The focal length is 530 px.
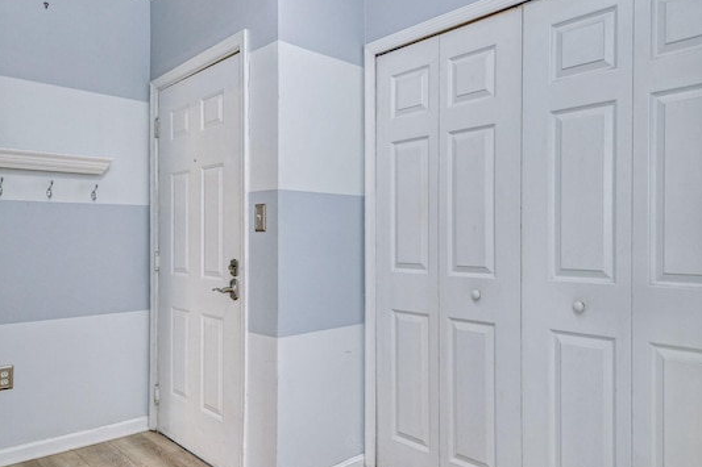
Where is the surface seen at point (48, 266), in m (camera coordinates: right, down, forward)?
(-1.55, 0.17, 2.62)

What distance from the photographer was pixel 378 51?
7.90ft

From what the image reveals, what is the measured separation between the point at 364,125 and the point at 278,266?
799 mm

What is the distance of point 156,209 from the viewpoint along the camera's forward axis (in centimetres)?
294

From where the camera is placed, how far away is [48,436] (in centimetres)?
260

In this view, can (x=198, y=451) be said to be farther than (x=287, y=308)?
Yes

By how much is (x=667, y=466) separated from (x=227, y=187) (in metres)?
1.97

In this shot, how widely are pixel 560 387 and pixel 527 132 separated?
2.95 ft

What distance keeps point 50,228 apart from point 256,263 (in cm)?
121

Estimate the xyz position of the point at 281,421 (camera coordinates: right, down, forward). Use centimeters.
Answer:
(-29, 77, 213)

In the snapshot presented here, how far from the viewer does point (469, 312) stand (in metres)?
2.07

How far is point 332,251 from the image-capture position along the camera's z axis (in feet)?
7.68

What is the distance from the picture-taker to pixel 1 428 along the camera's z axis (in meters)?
2.48

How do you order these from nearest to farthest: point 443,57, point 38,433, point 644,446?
point 644,446
point 443,57
point 38,433

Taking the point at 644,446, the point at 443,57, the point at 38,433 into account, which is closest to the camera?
the point at 644,446

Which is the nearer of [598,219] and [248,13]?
[598,219]

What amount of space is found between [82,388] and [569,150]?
8.50ft

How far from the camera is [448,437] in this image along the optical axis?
2143 millimetres

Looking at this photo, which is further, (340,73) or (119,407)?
(119,407)

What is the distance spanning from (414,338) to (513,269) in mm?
561

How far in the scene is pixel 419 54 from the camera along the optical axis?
2.25 metres

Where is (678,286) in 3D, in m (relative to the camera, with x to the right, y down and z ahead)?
(0.96, 0.16, 1.59)

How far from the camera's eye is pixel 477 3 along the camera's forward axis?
6.65 feet
